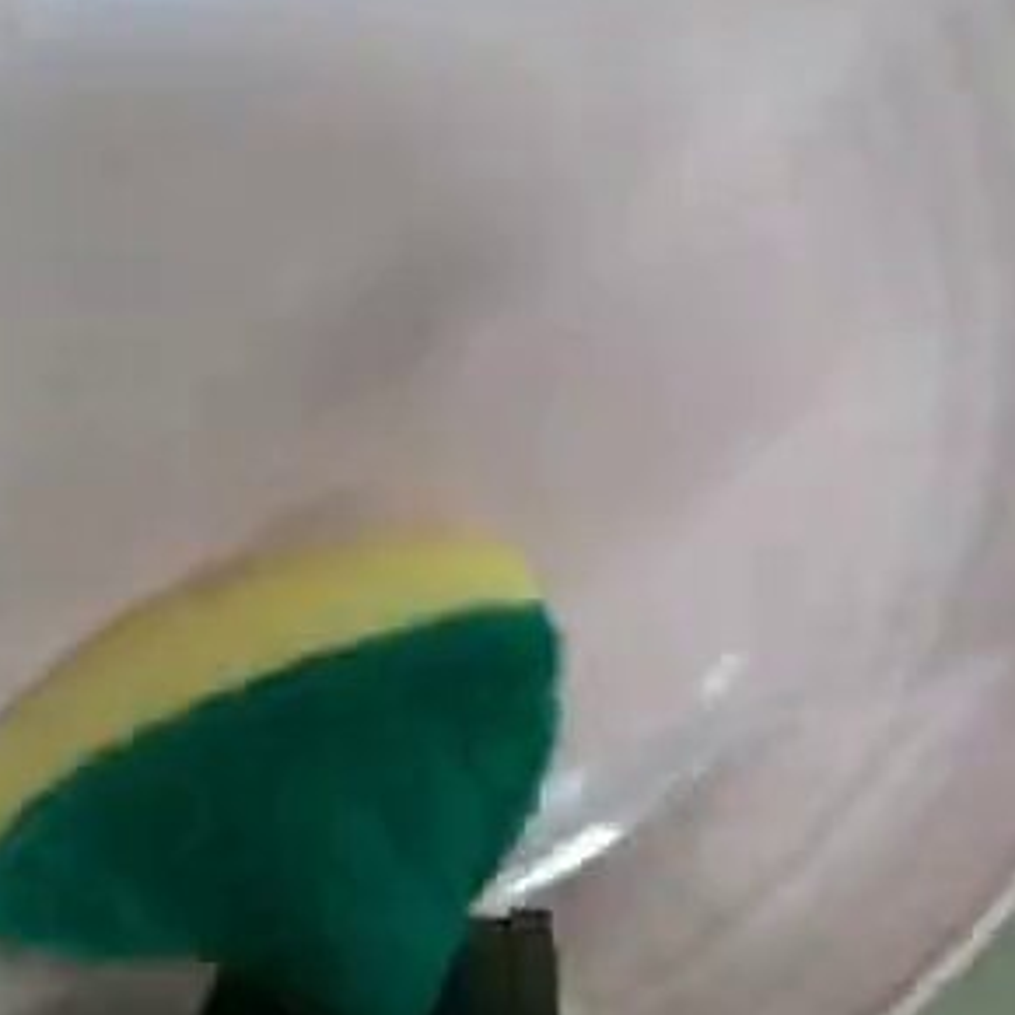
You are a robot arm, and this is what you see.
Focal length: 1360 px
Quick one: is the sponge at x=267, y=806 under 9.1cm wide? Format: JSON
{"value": true}
